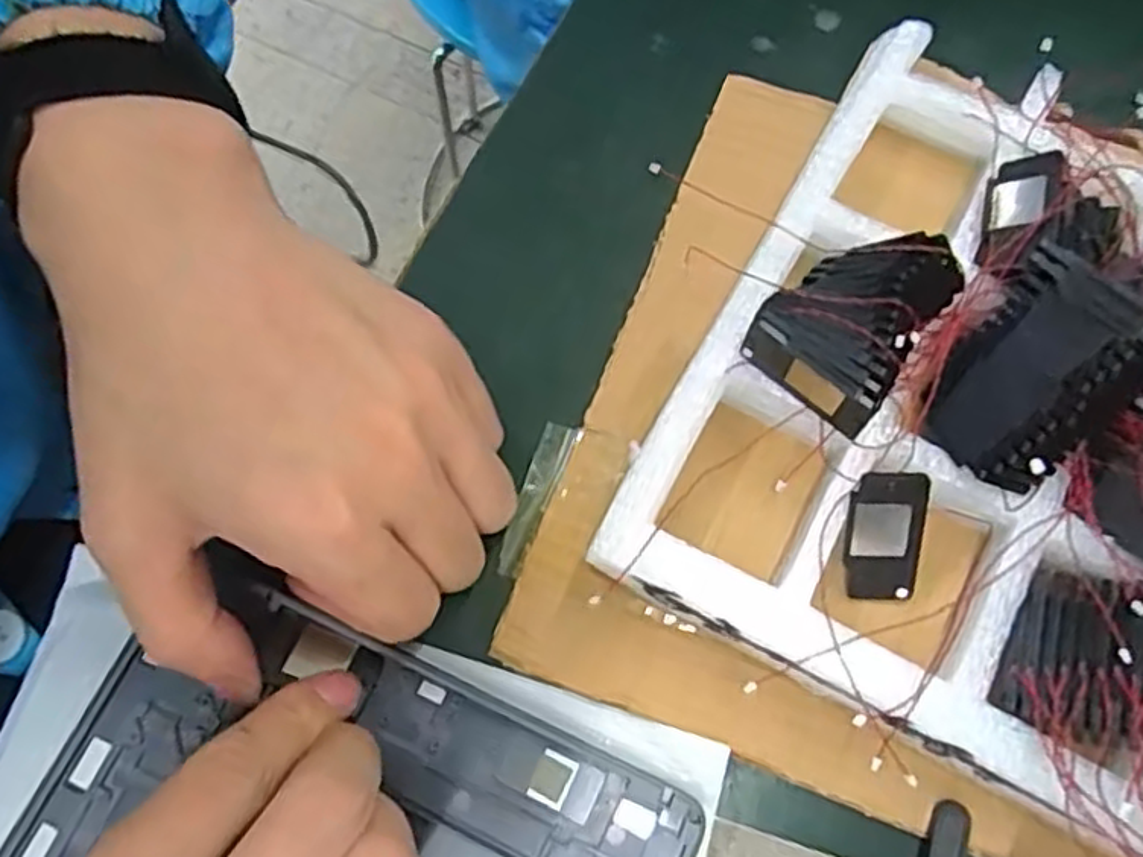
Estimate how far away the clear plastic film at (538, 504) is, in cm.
27.7
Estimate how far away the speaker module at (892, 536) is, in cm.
24.9
